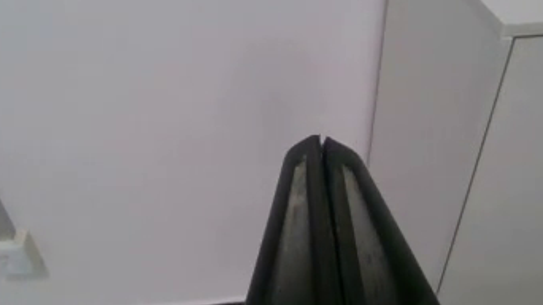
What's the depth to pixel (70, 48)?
Approx. 60.4 centimeters
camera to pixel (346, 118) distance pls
Approx. 70.2 centimeters
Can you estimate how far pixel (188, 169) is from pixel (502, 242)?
Approx. 42.4 centimeters
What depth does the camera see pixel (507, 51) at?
Approx. 34.1 centimeters
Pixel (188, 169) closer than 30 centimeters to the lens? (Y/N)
N
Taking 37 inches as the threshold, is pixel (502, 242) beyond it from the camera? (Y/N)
N
